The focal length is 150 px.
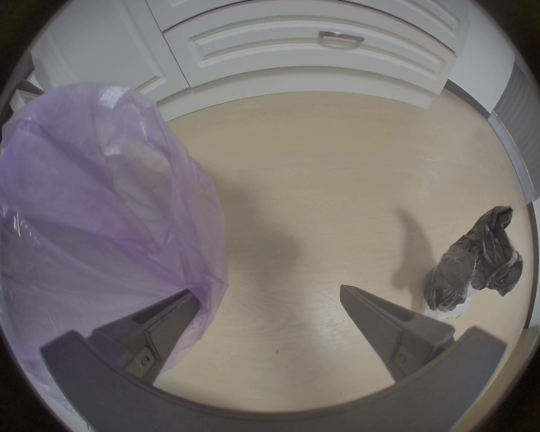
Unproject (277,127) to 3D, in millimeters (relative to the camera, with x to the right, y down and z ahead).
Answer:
(17, -198, 296)

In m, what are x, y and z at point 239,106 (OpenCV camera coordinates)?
(-0.087, -0.309, 0.348)

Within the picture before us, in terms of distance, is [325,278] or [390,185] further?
[390,185]

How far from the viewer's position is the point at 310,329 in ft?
0.55

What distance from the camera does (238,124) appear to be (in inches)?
12.56

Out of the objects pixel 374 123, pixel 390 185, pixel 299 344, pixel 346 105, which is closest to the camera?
pixel 299 344

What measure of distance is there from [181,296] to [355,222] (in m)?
0.23

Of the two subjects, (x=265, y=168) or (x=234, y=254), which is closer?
(x=234, y=254)

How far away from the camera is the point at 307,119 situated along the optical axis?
29.6cm

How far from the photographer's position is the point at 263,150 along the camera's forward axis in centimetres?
27.8

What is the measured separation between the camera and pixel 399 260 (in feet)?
0.58

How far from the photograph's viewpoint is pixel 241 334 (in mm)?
175

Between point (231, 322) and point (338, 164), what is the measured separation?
317mm

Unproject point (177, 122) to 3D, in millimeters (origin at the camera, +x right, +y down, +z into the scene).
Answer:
(-303, -308, 377)

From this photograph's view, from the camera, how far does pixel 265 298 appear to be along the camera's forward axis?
0.19m

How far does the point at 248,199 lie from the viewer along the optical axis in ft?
0.81

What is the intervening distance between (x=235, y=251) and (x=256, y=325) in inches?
4.50

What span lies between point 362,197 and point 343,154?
0.09 m

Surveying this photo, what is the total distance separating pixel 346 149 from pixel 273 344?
0.36 metres

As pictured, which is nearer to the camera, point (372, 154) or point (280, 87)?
point (372, 154)

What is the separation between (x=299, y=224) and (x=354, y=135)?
0.779 ft

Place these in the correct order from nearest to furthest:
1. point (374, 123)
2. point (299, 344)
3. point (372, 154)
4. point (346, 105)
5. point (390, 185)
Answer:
point (299, 344), point (390, 185), point (372, 154), point (374, 123), point (346, 105)

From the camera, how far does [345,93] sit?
0.32m
